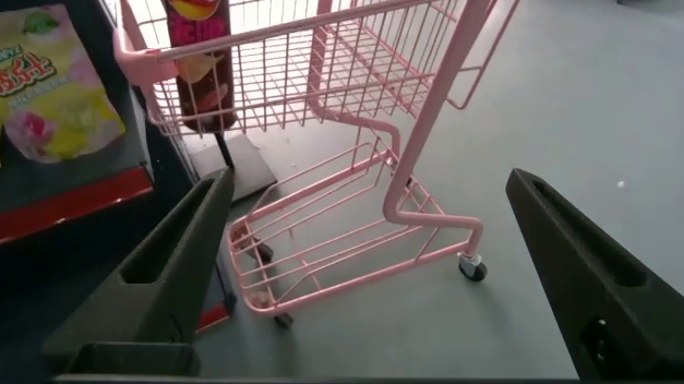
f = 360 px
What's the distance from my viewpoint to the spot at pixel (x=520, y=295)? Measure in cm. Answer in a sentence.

The spot at pixel (x=520, y=295) has a depth from the camera of 96.5 centimetres.

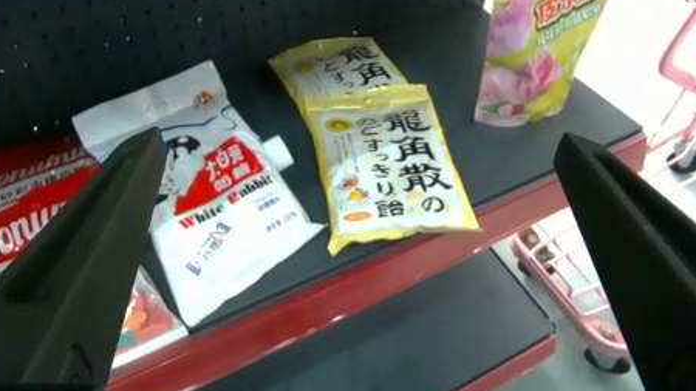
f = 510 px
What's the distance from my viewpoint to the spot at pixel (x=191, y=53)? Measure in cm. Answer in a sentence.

The spot at pixel (x=191, y=53) has a depth from the camera of 54.5 centimetres.

